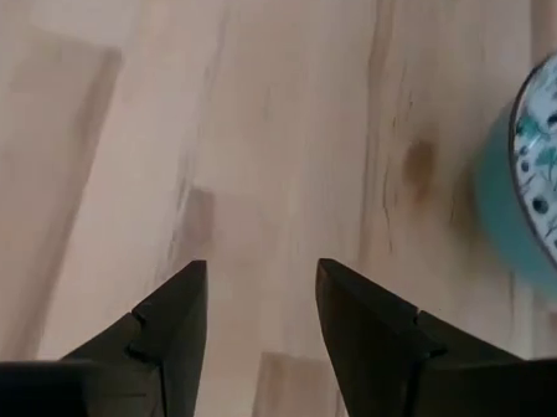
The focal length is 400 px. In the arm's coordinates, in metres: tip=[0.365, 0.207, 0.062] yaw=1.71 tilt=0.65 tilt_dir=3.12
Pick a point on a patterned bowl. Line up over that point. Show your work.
Patterned bowl: pixel (547, 173)
Spot straight below the gripper: (233, 293)
Gap right in the image: about 0.160 m
Gap up in the image: about 0.059 m
Image right, in the arm's axes = (cos(yaw), sin(yaw)) = (cos(1.71), sin(1.71)) = (-0.139, 0.990)
Image up, in the arm's axes = (-sin(yaw), cos(yaw)) = (-0.990, -0.139)
Move = gap right * image right + gap up * image up = 0.160 * (-0.139, 0.990) + 0.059 * (-0.990, -0.139) = (-0.081, 0.150) m
Target = tip + move = (0.365, 0.207) + (-0.081, 0.150) = (0.284, 0.357) m
Distance to move = sqrt((-0.081)^2 + 0.150^2) = 0.170 m
Already lined up (within 0.02 m)? 0.170 >= 0.02, so no
